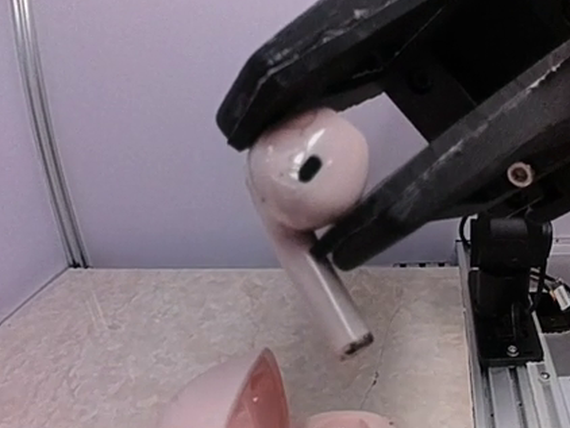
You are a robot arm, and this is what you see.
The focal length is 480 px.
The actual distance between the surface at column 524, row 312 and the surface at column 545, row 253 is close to 7.5 cm.
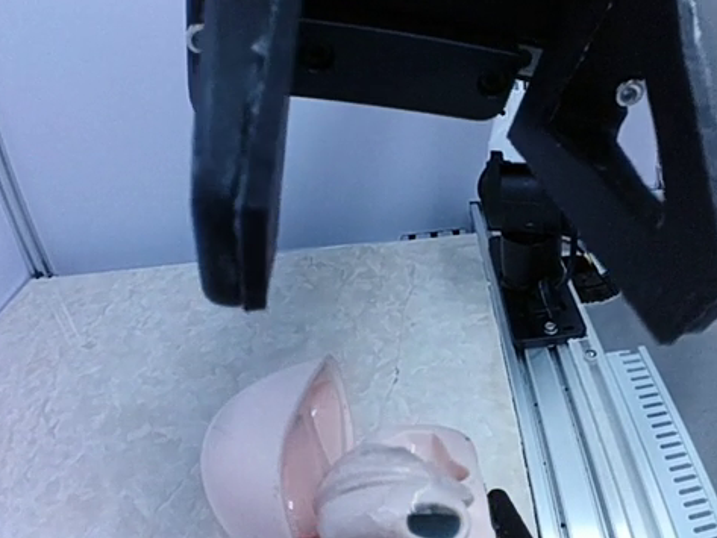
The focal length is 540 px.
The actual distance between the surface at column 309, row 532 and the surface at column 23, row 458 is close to 51.1 cm.
